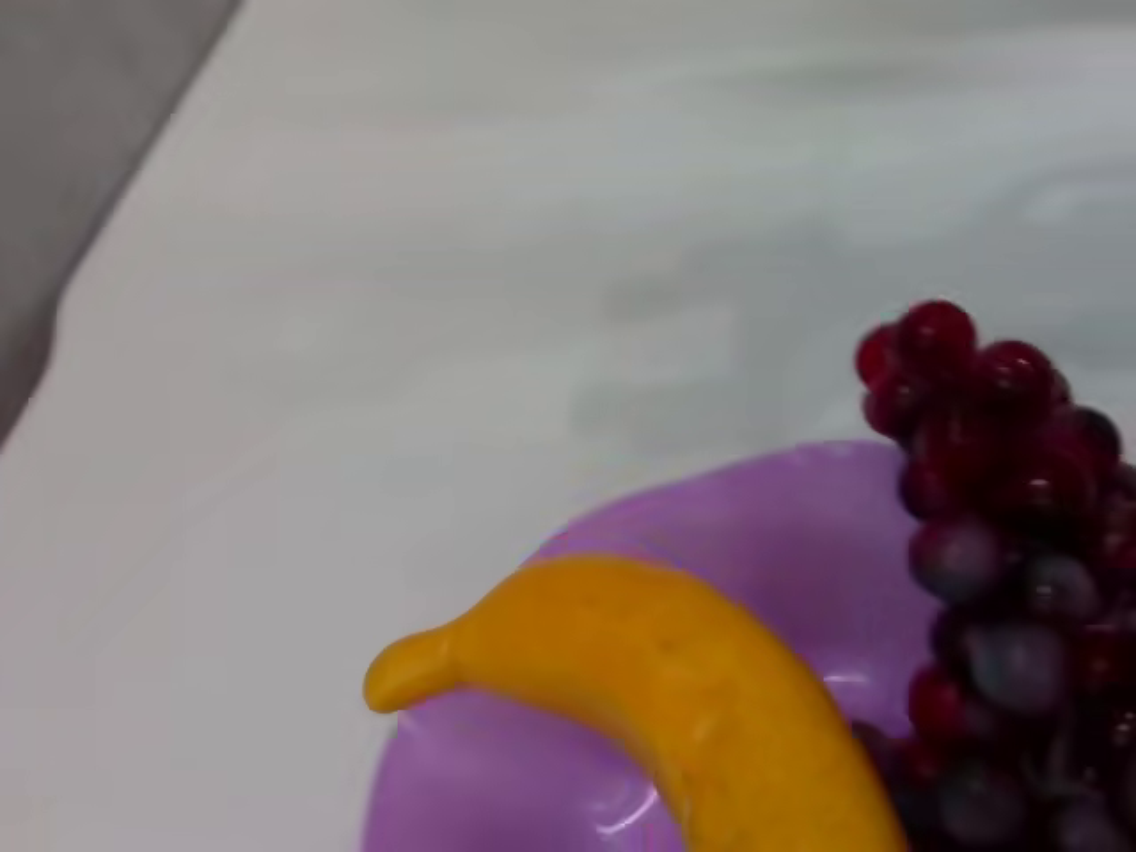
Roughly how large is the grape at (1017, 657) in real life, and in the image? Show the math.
Real size ≈ 1.7 cm
Opposite edges: (1017, 623), (1017, 712)
Apparent size = 712 − 623 = 89 px
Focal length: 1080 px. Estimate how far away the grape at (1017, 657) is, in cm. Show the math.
Depth = focal length × real size / apparent size = 1080 × 1.7 / 89 = 20.6 cm
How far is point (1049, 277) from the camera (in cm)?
40.2
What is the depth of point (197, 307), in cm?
55.8
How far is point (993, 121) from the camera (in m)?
0.452
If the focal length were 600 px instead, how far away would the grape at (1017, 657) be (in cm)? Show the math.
Depth = focal length × real size / apparent size = 600 × 1.7 / 89 = 11.5 cm
